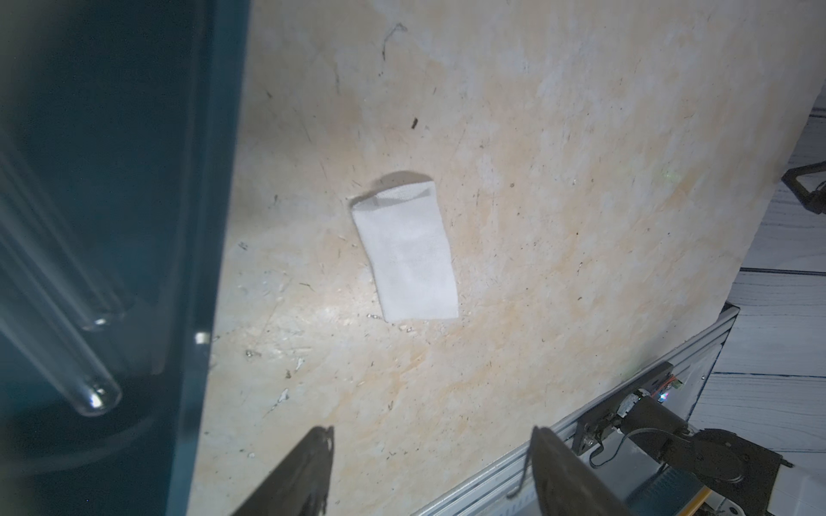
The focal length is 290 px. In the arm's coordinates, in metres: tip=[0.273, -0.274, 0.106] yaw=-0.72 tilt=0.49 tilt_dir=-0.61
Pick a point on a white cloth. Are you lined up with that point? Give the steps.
White cloth: pixel (397, 217)
Spot straight below the gripper: (349, 307)
Error right in the picture: about 0.029 m
Error up in the picture: about 0.048 m
Picture right, in the arm's axes = (cos(yaw), sin(yaw)) = (cos(-0.72), sin(-0.72)) = (0.752, -0.659)
Picture up, in the arm's axes = (-sin(yaw), cos(yaw)) = (0.659, 0.752)
Move = error right * picture right + error up * picture up = 0.029 * (0.752, -0.659) + 0.048 * (0.659, 0.752) = (0.053, 0.017) m
Target = tip + move = (0.273, -0.274) + (0.053, 0.017) = (0.326, -0.257) m
Distance to move = sqrt(0.053^2 + 0.017^2) = 0.056 m
Lined up (within 0.02 m)? 0.056 >= 0.02, so no
